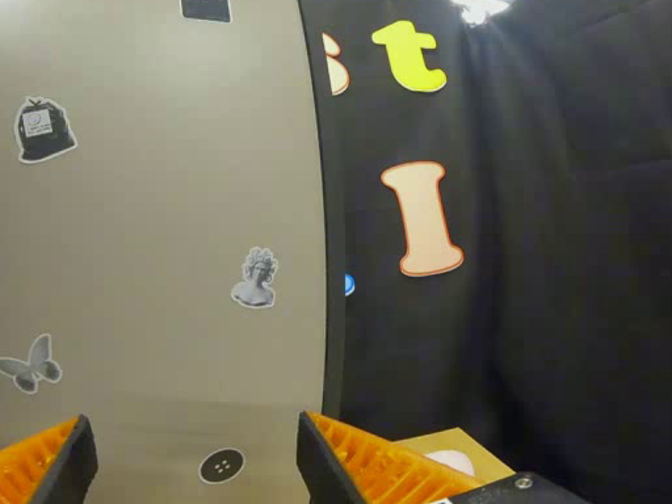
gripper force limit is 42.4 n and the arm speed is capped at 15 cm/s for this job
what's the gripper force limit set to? the gripper force limit is 42.4 n.
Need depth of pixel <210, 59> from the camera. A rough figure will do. 28 centimeters
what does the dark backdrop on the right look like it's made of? it looks like black fabric, with soft folds in it.
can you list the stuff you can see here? there's a grey panel with butterfly, bust, bag and button stickers, a black cloth with letter cutouts, a bright light and orange gripper fingers.
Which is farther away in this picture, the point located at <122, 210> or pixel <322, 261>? pixel <322, 261>
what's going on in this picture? a gripper with orange ribbed fingers is facing a grey panel dotted with black and white stickers, next to a black cloth with colourful letter cutouts on it.
